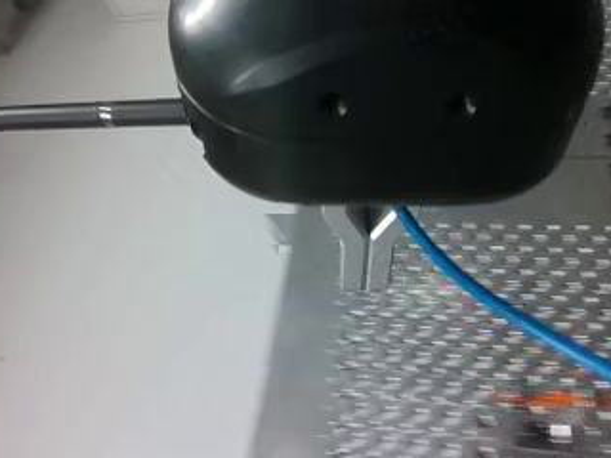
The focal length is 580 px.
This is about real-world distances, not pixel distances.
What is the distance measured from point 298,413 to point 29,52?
1.998 meters

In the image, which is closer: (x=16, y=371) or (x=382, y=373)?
(x=382, y=373)

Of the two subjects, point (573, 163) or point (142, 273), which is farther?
point (142, 273)

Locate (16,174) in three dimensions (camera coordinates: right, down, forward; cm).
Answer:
(-71.8, -13.4, 147.6)

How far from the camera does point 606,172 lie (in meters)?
0.445

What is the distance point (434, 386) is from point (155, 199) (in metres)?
1.042

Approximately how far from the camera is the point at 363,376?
39.7 centimetres

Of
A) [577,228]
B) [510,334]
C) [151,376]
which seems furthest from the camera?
[151,376]

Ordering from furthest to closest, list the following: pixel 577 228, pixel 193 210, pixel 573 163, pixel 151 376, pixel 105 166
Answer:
pixel 105 166, pixel 193 210, pixel 151 376, pixel 573 163, pixel 577 228

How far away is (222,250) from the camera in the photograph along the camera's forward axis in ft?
3.788

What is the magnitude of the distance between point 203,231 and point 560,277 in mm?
893

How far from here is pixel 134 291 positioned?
45.37 inches

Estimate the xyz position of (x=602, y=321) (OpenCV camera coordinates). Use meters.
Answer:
(0.198, 0.062, 0.380)

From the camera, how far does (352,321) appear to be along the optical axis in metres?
0.423

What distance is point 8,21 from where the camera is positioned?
2132mm

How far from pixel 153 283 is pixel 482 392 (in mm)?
883

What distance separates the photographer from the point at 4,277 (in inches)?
50.26

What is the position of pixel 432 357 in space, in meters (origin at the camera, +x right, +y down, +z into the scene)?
(0.087, 0.088, 0.393)

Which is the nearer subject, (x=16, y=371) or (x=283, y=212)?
(x=283, y=212)

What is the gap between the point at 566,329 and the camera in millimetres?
383

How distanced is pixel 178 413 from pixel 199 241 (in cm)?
36.7

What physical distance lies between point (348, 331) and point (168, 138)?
1131 millimetres

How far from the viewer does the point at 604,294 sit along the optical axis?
1.280ft
